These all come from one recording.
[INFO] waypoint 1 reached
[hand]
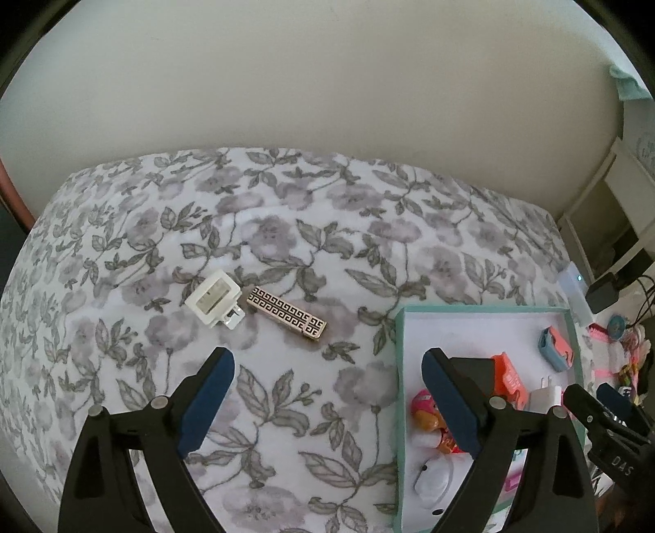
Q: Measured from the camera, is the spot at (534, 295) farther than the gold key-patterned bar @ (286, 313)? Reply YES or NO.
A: YES
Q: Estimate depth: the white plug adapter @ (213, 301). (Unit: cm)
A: 22.5
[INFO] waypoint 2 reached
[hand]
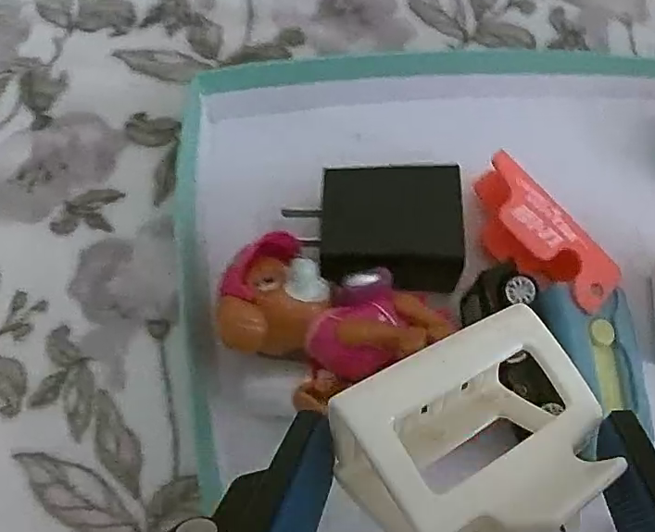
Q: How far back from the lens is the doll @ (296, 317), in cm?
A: 17.6
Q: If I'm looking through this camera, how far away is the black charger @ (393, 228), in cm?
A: 19.5
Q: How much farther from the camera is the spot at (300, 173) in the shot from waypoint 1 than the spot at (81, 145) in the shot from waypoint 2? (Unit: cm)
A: 10.7
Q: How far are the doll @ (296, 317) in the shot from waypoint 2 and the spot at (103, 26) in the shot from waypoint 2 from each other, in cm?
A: 21.0
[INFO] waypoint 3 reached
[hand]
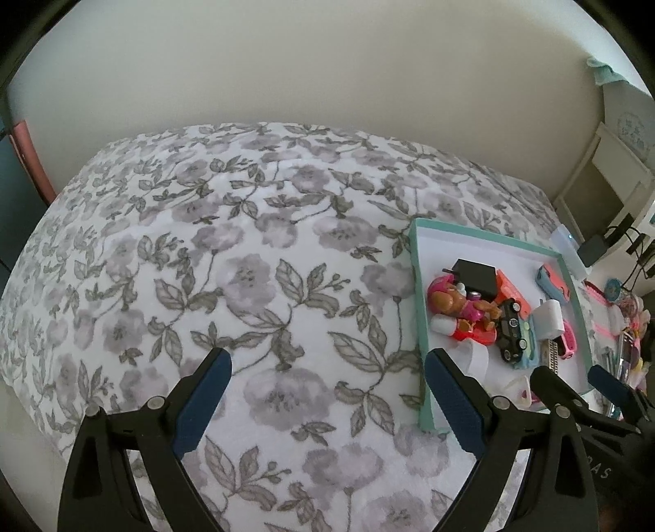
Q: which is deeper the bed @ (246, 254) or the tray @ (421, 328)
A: bed
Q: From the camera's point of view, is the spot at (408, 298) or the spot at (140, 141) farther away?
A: spot at (140, 141)
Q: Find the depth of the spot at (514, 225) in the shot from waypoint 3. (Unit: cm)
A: 33.7
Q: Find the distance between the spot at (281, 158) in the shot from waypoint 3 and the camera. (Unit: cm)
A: 38.0
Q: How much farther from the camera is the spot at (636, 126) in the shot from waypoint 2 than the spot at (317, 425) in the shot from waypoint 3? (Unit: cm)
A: 5.8
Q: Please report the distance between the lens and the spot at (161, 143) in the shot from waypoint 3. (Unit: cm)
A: 43.1
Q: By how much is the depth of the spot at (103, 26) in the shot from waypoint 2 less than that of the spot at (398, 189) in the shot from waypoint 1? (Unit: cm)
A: 7.6
